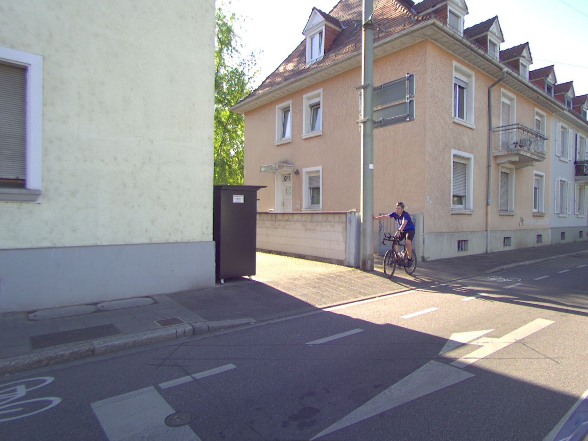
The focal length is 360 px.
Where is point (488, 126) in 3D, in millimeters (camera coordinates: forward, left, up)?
(14767, -8033, 3706)

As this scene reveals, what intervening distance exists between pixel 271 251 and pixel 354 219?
405cm

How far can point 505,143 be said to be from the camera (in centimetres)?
1625

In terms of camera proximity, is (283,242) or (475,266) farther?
(283,242)

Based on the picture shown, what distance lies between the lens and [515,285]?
819 centimetres

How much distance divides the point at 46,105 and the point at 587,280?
11.8 meters

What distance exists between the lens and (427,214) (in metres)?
12.1

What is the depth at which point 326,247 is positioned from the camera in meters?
10.8

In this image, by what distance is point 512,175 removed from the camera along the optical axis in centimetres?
1673

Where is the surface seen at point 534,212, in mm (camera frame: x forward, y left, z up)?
(18107, -12173, 392)

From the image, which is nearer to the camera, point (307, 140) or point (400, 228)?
point (400, 228)

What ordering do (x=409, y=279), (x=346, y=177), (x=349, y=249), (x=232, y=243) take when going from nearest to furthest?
(x=232, y=243) < (x=409, y=279) < (x=349, y=249) < (x=346, y=177)

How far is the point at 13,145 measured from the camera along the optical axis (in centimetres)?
544

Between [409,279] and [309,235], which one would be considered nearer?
[409,279]

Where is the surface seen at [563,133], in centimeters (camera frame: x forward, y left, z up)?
(2070, -1568, 489)

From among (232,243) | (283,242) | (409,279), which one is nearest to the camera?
(232,243)

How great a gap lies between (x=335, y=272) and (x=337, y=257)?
4.85 feet

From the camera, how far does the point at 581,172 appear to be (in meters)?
22.8

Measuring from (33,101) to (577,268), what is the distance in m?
13.9

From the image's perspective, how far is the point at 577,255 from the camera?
1487 cm

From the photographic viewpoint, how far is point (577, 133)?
22650mm

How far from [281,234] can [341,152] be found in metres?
4.66

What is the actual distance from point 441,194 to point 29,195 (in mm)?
11524
